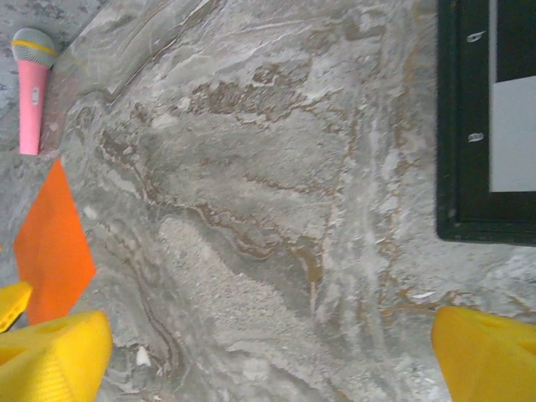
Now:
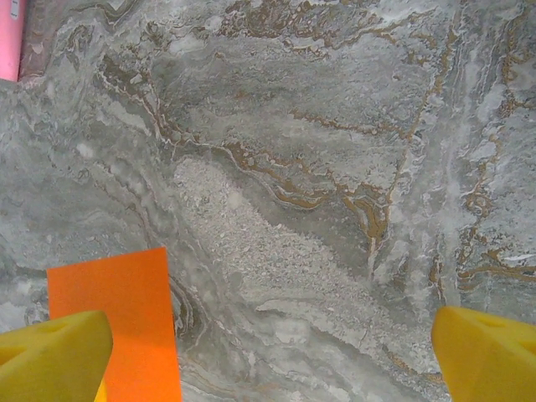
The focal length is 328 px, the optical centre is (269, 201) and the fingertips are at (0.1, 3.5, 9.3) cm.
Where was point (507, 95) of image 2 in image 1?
[401, 157]
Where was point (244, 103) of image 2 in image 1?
[209, 169]
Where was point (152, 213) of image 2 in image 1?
[143, 267]
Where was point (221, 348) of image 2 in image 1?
[201, 388]
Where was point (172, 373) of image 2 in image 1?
out of view
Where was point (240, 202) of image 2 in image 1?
[210, 254]
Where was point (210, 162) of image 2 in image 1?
[186, 220]
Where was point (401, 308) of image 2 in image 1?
[339, 344]
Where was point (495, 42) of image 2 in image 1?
[388, 114]
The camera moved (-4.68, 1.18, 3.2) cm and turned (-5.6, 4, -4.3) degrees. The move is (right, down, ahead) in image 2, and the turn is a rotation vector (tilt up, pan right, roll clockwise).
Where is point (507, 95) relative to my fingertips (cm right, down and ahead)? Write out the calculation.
Same point in image 1: (401, 157)
Lens distortion: small
Without the rotation = (401, 157) rotated by (5.6, -4, 4.3) degrees = (381, 135)
Shift in x = 381 - 507 = -126 px
Pixels from centre = 381 - 269 = 112 px
Depth = (focal length * move right - pixels from centre * move ahead) / shift = (328 * (-4.68) - 112 * 3.2) / (-126) = (-1535.04 - 358.4) / (-126) = -1893.44 / (-126) = 15.0 cm
Right of the camera = (x - centre x) * depth / focal length = (507 - 269) * 15.0 / 328 = 10.9 cm
Down from the camera = (y - centre y) * depth / focal length = (95 - 201) * 15.0 / 328 = -4.8 cm
From the fingertips = (right, down, depth) - fingertips = (10.9, -4.8, 15.0) - (0.1, 3.5, 9.3) = (10.8, -8.3, 5.7) cm
Is that point where the fingertips would close? no
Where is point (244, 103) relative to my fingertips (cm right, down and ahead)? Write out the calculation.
Same point in image 1: (209, 169)
Lens distortion: small
Without the rotation = (209, 169) rotated by (5.6, -4, 4.3) degrees = (188, 130)
Shift in x = 188 - 244 = -56 px
Pixels from centre = 188 - 269 = -81 px
Depth = (focal length * move right - pixels from centre * move ahead) / shift = (328 * (-4.68) - (-81) * 3.2) / (-56) = (-1535.04 - (-259.2)) / (-56) = -1275.84 / (-56) = 22.8 cm
Right of the camera = (x - centre x) * depth / focal length = (244 - 269) * 22.8 / 328 = -1.7 cm
Down from the camera = (y - centre y) * depth / focal length = (103 - 201) * 22.8 / 328 = -6.8 cm
From the fingertips = (right, down, depth) - fingertips = (-1.7, -6.8, 22.8) - (0.1, 3.5, 9.3) = (-1.8, -10.3, 13.5) cm
Is that point where the fingertips would close? no
